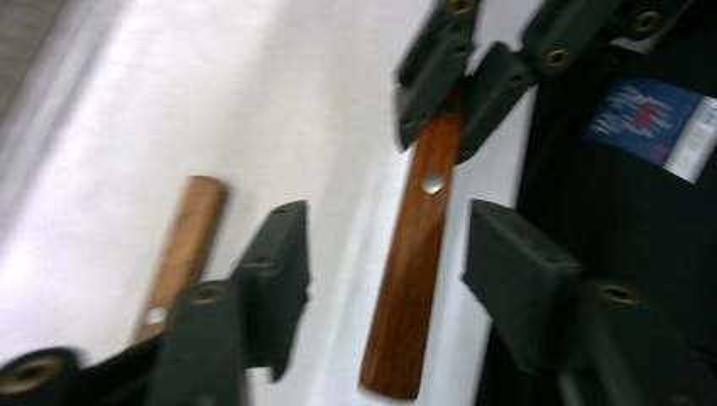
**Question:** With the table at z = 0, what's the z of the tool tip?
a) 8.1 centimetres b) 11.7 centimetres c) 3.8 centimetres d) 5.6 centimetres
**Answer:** d

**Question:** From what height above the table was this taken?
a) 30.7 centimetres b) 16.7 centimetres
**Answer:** b

